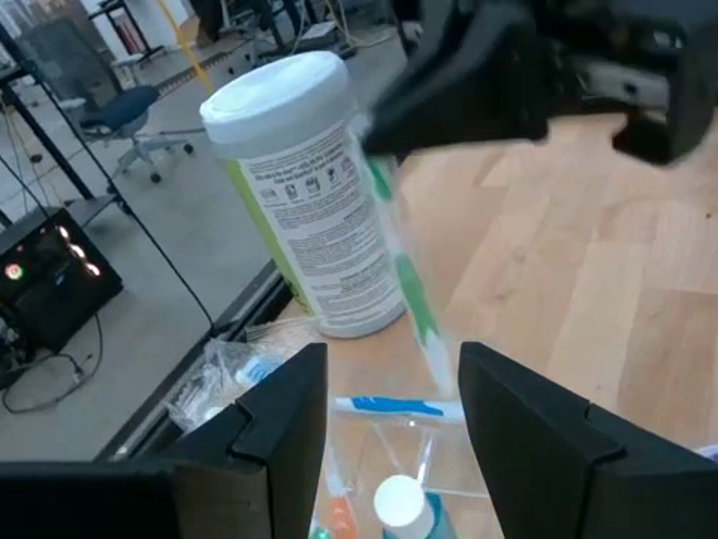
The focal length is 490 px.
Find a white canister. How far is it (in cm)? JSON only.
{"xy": [311, 195], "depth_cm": 33.2}
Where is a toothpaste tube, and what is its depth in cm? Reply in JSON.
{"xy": [404, 506], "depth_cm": 20.7}
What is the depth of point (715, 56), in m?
0.148
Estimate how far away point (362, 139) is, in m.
0.207
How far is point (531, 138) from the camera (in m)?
0.213
